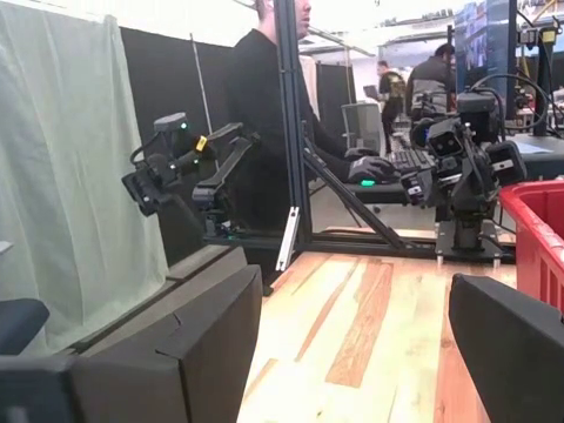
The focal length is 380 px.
Query: Depth estimate for the point at (x=477, y=187), please. I need it in metres. Just the number.
Result: 0.52
Query: i need the depth for the black post seen at (x=294, y=140)
I need it in metres. Just the number.
Result: 0.82
Query: what's the real distance the black post seen at (x=294, y=140) to the point at (x=187, y=18)
I need it in metres. Just the number.
Result: 2.82
Query: Find the distance between the point at (x=155, y=273) and the camera. I need it in metres. Just the number.
Result: 2.80
Query: What's the range from the camera to the point at (x=309, y=49)? I need it in metres. Just the number.
Result: 5.03
Query: Depth of the point at (x=73, y=244) from the viewer? I need it in metres. Just the number.
Result: 2.22
Query: Say the depth of the point at (x=102, y=239). I need it in metres. Just the number.
Result: 2.40
Query: Camera-to-point at (x=187, y=18) range? I need it in metres. Just the number.
Result: 3.14
